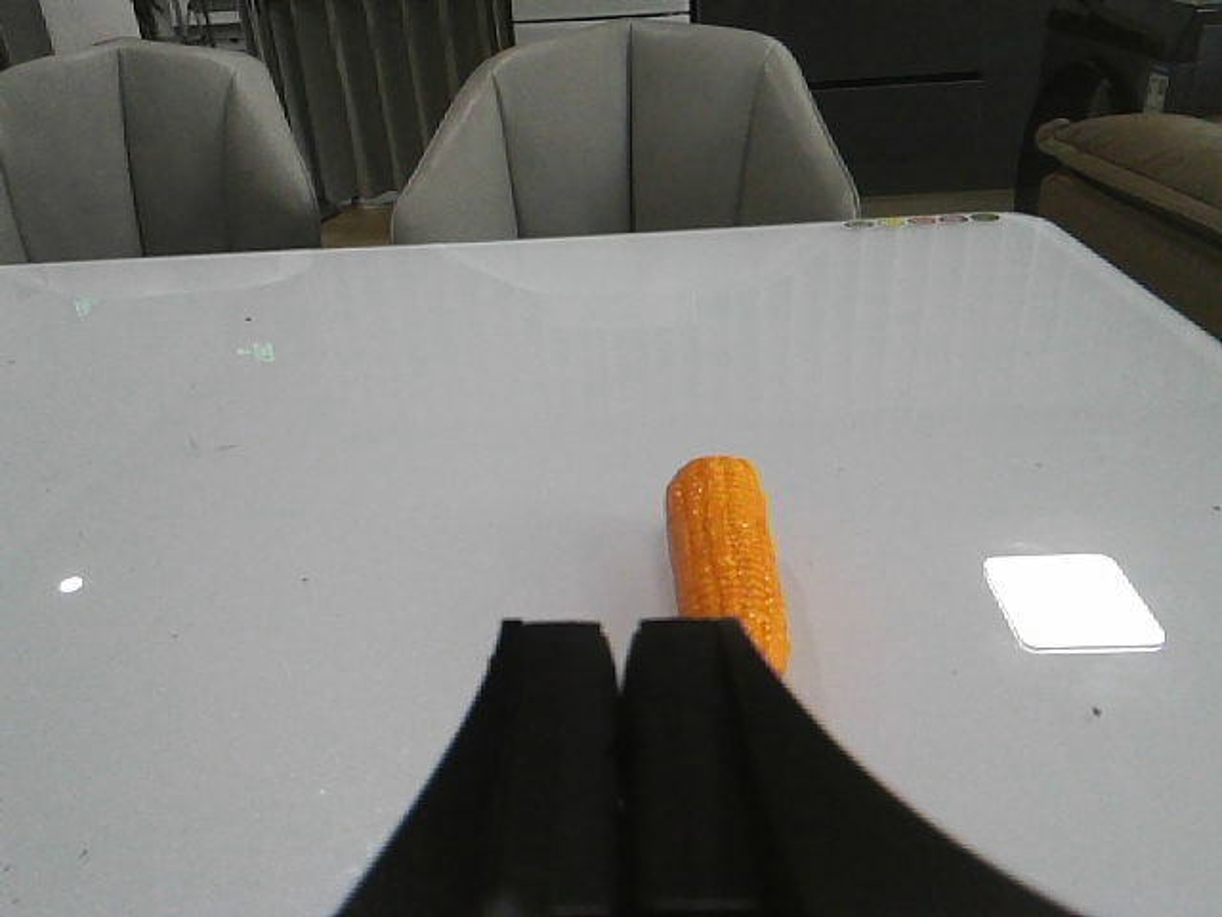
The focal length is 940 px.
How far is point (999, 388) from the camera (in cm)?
56.2
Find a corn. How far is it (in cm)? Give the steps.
Pixel: (722, 554)
Endpoints: (675, 577), (774, 559)
Span in the image = sqrt((774 - 675)^2 + (577 - 559)^2) = 101 px
Actual span: about 4.0 cm
Depth = focal length * actual span / span in the image = 940 * 4.0 / 101 = 37.2 cm
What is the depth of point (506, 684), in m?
0.10
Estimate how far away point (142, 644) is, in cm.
39.5
